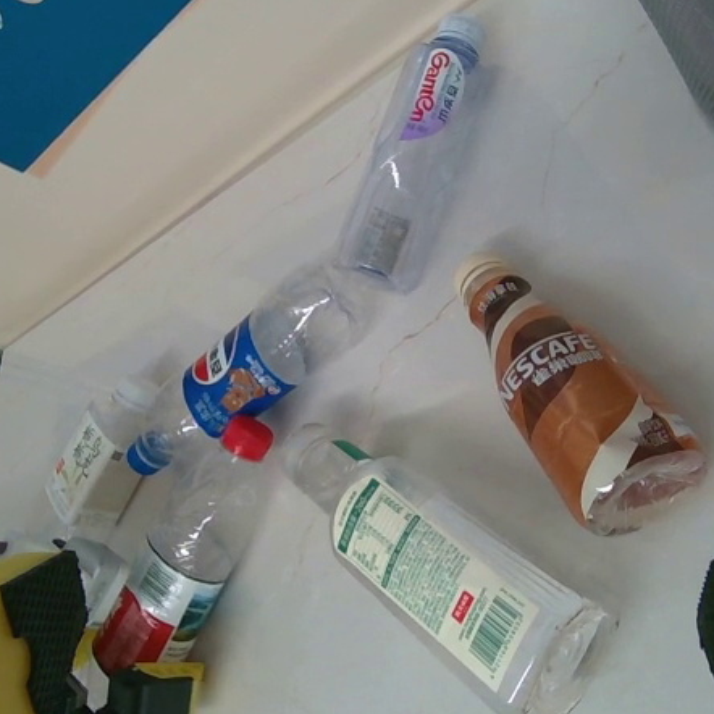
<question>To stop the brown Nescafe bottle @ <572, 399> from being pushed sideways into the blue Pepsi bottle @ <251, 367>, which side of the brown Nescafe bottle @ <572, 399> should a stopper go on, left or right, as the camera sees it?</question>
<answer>left</answer>
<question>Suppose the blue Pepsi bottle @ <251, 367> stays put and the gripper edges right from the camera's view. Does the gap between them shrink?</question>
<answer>no</answer>
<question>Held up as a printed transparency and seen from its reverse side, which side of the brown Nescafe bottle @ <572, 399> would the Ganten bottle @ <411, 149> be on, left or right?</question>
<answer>right</answer>
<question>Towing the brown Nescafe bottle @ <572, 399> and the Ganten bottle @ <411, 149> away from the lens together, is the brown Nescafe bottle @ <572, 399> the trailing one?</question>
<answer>yes</answer>
